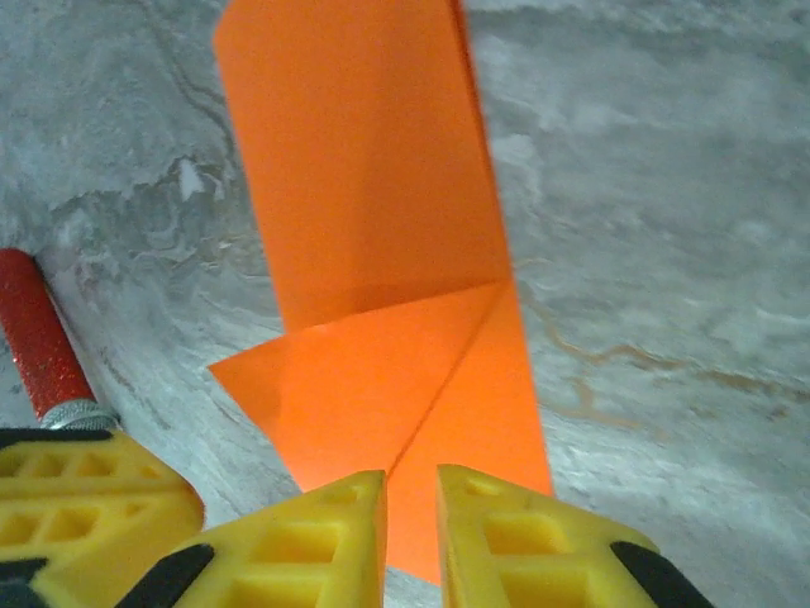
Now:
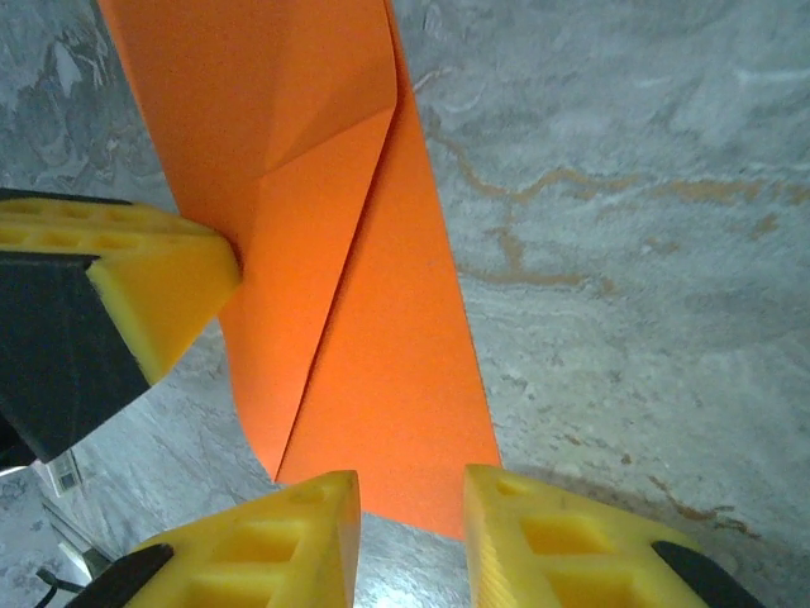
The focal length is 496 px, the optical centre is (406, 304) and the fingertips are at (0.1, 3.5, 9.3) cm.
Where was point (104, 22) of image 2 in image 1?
[238, 157]
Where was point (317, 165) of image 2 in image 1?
[423, 305]
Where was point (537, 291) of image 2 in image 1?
[602, 428]
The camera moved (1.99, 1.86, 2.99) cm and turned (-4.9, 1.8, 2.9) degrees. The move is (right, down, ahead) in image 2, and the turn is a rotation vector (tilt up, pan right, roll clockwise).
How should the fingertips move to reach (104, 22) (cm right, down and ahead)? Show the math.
In image 1: (238, 157)
Lens distortion: small
Corrected for the turn = (238, 157) rotated by (4.9, -1.8, -2.9) degrees = (207, 117)
Disparity in x = 207 - 104 = 103 px
Pixels from centre = 207 - 406 = -199 px
Depth = (focal length · move right - pixels from centre · move ahead) / disparity = (496 · 1.99 - (-199) · 2.99) / 103 = (987.04 - (-595.01)) / 103 = 1582.05 / 103 = 15.4 cm
Right of the camera ≈ -9.6 cm
Down from the camera ≈ -8.9 cm
From the fingertips = (right, down, depth) - fingertips = (-9.6, -8.9, 15.4) - (0.1, 3.5, 9.3) = (-9.7, -12.4, 6.1) cm
Between the fingers? no
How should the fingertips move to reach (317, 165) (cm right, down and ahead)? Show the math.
In image 1: (423, 305)
Lens distortion: small
Corrected for the turn = (423, 305) rotated by (4.9, -1.8, -2.9) degrees = (406, 262)
Disparity in y = 262 - 165 = 97 px
Pixels from centre = 262 - 304 = -42 px
Depth = (focal length · move down - pixels from centre · move ahead) / disparity = (496 · 1.86 - (-42) · 2.99) / 97 = (922.56 - (-125.58)) / 97 = 1048.14 / 97 = 10.8 cm
Right of the camera = (x - centre x) · depth / focal length = (317 - 406) · 10.8 / 496 = -1.9 cm
Down from the camera = (y - centre y) · depth / focal length = (165 - 304) · 10.8 / 496 = -3.0 cm
From the fingertips = (right, down, depth) - fingertips = (-1.9, -3.0, 10.8) - (0.1, 3.5, 9.3) = (-2.0, -6.5, 1.5) cm
Between the fingers? no
